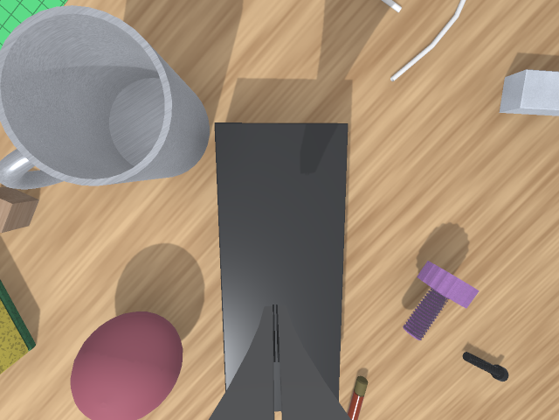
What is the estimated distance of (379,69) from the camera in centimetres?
20.1

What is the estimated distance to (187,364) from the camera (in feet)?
0.75

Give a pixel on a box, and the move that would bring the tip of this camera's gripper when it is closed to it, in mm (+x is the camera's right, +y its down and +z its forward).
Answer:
(282, 236), offset (4, -28, 63)

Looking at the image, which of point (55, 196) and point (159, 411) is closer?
point (55, 196)

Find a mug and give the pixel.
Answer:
(93, 104)

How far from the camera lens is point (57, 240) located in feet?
0.68

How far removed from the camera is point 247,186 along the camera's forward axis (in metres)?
0.17

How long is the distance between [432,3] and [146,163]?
8.88 inches

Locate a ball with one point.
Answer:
[127,367]

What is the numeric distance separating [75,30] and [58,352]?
0.24 metres

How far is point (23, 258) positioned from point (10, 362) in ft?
0.24

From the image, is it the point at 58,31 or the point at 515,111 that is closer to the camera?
the point at 58,31

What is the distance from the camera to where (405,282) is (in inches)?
9.04

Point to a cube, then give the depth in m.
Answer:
(16, 209), 0.185 m

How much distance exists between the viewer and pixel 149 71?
0.18 metres

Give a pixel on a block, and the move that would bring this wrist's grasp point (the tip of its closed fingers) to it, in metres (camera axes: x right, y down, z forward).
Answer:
(531,93), offset (0.180, -0.128, 0.077)

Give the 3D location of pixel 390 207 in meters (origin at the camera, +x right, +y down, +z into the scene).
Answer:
(0.090, -0.002, 0.219)

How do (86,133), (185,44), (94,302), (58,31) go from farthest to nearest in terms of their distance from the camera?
1. (94,302)
2. (185,44)
3. (86,133)
4. (58,31)

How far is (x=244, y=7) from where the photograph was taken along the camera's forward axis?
0.19 metres

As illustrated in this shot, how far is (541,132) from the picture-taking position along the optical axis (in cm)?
21.6

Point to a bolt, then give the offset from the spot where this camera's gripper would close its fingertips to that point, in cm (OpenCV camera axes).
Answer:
(437,299), offset (12.2, 2.3, 9.3)

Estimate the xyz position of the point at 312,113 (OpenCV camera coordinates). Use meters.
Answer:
(0.024, -0.072, 0.203)

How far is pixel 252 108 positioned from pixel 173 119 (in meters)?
0.09
